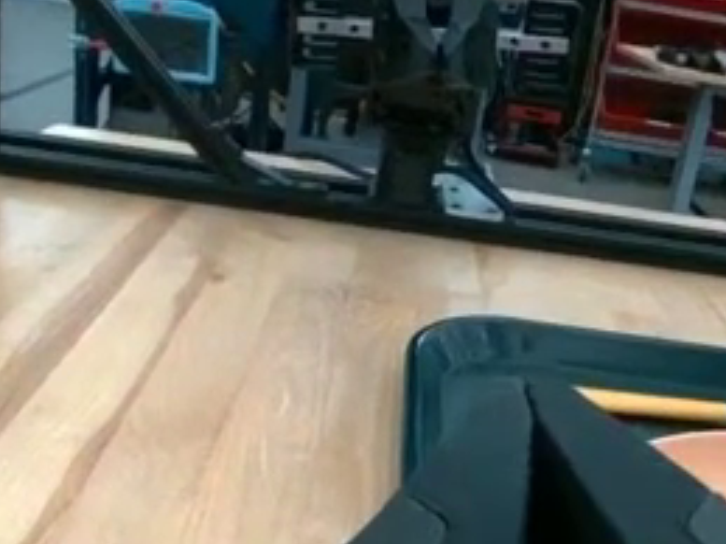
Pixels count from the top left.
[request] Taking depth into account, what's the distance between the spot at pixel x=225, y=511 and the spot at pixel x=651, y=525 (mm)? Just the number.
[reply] 327
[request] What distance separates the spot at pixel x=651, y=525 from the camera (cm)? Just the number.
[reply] 6.7
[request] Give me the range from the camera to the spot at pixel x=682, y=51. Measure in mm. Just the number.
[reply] 3355
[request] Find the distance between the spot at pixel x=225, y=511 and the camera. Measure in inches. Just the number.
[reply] 14.8
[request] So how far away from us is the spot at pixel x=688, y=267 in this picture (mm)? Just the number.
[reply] 733
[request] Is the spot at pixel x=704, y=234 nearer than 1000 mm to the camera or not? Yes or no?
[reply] yes
